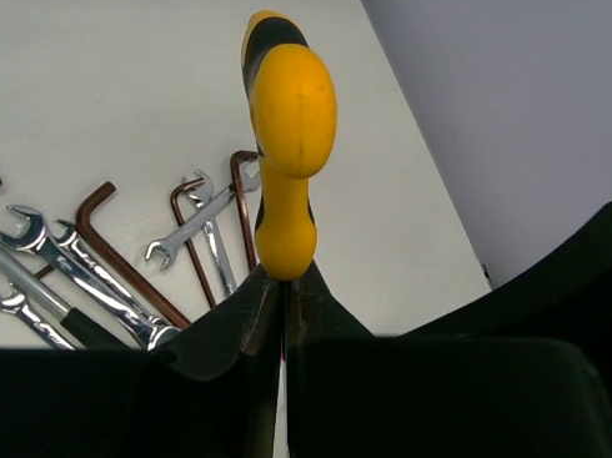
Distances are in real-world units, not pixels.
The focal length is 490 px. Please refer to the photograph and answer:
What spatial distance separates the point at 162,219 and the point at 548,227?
510 millimetres

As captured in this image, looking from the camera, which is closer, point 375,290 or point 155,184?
point 155,184

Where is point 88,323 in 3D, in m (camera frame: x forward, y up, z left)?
(0.347, -0.067, 0.155)

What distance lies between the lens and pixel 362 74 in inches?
24.66

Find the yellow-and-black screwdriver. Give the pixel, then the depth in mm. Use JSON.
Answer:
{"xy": [289, 142], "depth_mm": 86}

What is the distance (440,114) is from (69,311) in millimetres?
557

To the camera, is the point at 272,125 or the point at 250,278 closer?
the point at 272,125

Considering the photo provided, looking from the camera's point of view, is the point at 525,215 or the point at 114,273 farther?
the point at 525,215

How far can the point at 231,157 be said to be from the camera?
45.6 cm

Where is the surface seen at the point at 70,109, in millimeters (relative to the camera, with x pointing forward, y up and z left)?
(384, 96, 188)

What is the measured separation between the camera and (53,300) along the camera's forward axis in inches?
13.37

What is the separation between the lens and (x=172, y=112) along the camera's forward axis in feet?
1.445

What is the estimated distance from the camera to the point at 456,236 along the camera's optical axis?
66.7cm

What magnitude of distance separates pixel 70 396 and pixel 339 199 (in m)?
0.517

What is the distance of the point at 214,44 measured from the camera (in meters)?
0.488

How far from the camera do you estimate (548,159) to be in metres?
0.623

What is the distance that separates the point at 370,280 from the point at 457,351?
1.692 ft

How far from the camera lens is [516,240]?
27.24 inches
